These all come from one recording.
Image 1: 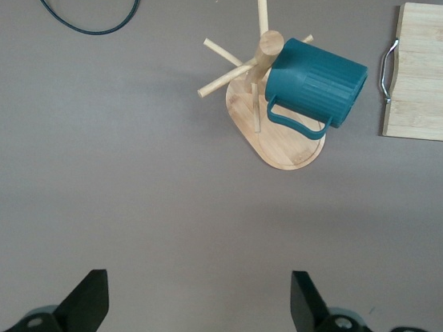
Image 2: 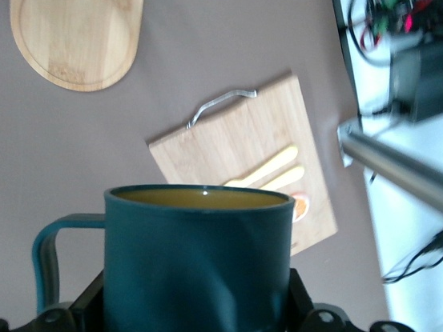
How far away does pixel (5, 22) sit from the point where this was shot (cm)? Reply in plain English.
In this image, the depth of pixel (5, 22) is roughly 35.1 cm.

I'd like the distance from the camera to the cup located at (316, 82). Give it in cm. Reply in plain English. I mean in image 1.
Seen from the camera, the cup located at (316, 82) lies at a depth of 33.7 cm.

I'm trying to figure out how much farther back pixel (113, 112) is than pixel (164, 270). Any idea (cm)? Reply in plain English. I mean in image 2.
Depth-wise, pixel (113, 112) exceeds pixel (164, 270) by 32.7 cm.

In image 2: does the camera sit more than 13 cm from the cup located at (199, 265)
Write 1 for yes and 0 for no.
0

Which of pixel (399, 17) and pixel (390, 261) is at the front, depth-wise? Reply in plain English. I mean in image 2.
Between pixel (399, 17) and pixel (390, 261), the lens is nearest to pixel (399, 17).

